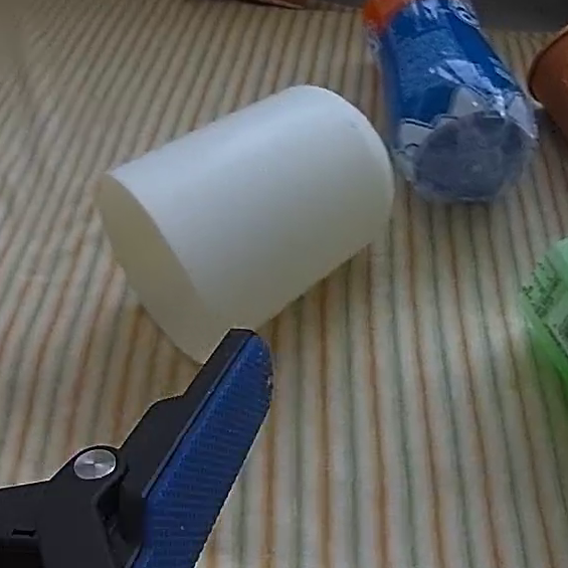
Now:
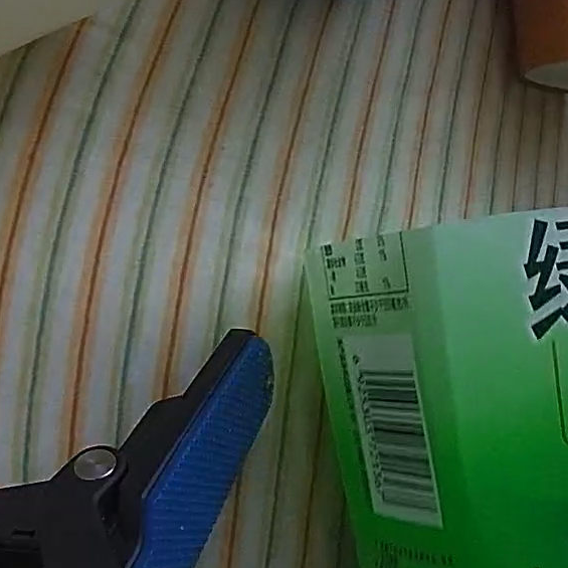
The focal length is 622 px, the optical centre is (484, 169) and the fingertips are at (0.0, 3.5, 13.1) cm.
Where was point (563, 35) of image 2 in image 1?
out of view
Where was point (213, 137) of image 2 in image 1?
[456, 286]
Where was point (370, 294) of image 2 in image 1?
[546, 289]
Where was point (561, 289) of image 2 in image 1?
out of view
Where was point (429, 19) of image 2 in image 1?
[543, 194]
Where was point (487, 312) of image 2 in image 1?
out of view
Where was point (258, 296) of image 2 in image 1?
[508, 344]
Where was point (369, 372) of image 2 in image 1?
[560, 326]
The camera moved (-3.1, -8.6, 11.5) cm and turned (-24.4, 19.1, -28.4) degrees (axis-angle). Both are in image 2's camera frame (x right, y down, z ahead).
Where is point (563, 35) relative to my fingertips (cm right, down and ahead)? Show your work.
Match in image 1: out of view, so can't triangulate
Depth by eye ~ 18.7 cm
Right of the camera = (x - centre x) * depth / focal length = (563 - 484) * 18.7 / 622 = 2.4 cm
Down from the camera = (y - centre y) * depth / focal length = (35 - 169) * 18.7 / 622 = -4.0 cm
Offset = (right, down, depth) - fingertips = (2.4, -4.0, 18.7) - (0.0, 3.5, 13.1) = (2.4, -7.5, 5.6) cm
Between the fingers? no
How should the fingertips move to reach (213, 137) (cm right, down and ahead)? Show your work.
Match in image 1: (456, 286)
Lens distortion: noticeable, but triangulation still works here
Corrected for the turn = (456, 286) rotated by (24.4, -19.1, 28.4) degrees = (250, -63)
Disparity in y = -63 - 137 = -200 px
Pixels from centre = -63 - 169 = -232 px
Depth = (focal length * move down - pixels from centre * move ahead) / disparity = (622 * (-8.6) - (-232) * 11.5) / (-200) = (-5349.2 - (-2668)) / (-200) = -2681.2 / (-200) = 13.4 cm
Right of the camera ~ -6.3 cm
Down from the camera ~ -0.8 cm
Offset = (right, down, depth) - fingertips = (-6.3, -0.8, 13.4) - (0.0, 3.5, 13.1) = (-6.3, -4.3, 0.3) cm
Between the fingers? no
